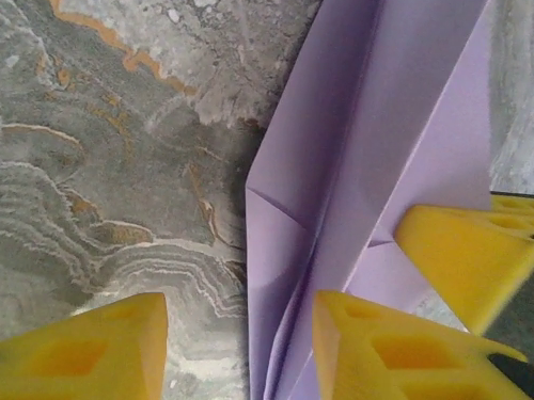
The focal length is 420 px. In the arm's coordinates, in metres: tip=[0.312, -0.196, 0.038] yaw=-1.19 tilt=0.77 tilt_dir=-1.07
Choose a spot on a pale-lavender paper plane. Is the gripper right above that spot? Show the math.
Pale-lavender paper plane: pixel (379, 129)
Going straight down, the gripper lands at: (174, 268)
Gap right in the image ≈ 0.055 m
Gap up in the image ≈ 0.032 m
Image right, in the arm's axes = (cos(yaw), sin(yaw)) = (cos(-1.19), sin(-1.19)) = (0.372, -0.928)
Image up, in the arm's axes = (-sin(yaw), cos(yaw)) = (0.928, 0.372)
Move = gap right × image right + gap up × image up = 0.055 × (0.372, -0.928) + 0.032 × (0.928, 0.372) = (0.050, -0.039) m
Target = tip + move = (0.312, -0.196) + (0.050, -0.039) = (0.362, -0.235) m
Distance to move = √(0.050² + (-0.039)²) = 0.063 m
Lined up (within 0.02 m)? 0.063 ≥ 0.02, so no
